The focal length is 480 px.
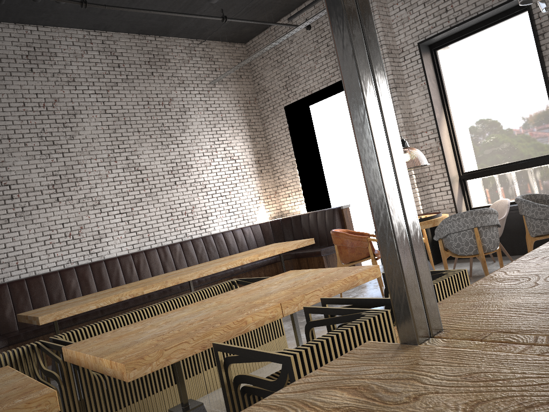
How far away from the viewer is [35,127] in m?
7.30

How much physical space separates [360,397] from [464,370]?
0.49 feet

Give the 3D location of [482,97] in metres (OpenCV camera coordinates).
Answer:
(3.05, -1.44, 6.97)

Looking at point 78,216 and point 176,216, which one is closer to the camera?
point 78,216

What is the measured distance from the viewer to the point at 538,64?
250 inches

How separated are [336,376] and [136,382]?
3.14m

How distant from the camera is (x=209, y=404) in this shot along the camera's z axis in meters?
3.57

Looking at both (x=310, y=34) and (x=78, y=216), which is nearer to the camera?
(x=78, y=216)

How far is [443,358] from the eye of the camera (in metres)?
0.72

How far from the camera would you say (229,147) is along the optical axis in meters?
9.61

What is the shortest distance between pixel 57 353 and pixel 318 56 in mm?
6867

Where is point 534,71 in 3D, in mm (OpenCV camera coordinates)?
(3507, -1678, 6404)

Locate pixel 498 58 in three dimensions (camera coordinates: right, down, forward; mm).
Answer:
(3170, -1946, 6732)

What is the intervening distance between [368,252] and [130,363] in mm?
4157

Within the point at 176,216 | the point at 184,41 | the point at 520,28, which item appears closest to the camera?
the point at 520,28

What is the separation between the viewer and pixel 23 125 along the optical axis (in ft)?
23.6

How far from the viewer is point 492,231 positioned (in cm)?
479

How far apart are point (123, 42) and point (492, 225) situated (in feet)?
22.5

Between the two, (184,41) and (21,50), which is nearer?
(21,50)

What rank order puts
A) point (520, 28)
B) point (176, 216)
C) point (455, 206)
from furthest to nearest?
point (176, 216), point (455, 206), point (520, 28)

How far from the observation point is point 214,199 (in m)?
9.17

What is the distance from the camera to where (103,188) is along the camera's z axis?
783 cm

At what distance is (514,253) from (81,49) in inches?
294
